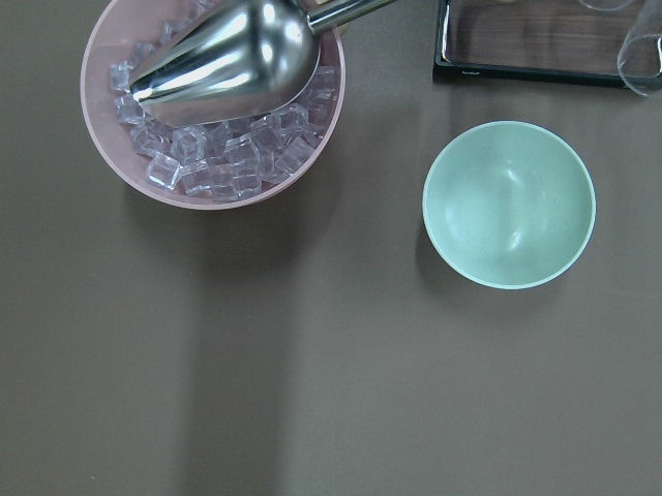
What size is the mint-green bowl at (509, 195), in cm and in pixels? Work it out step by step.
Physical size ≈ 13.5 cm
Edges: (423, 205), (595, 205)
Apparent size = 595 - 423 = 172 px
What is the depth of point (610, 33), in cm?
44.2
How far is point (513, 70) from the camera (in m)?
0.434
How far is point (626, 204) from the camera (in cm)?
43.3
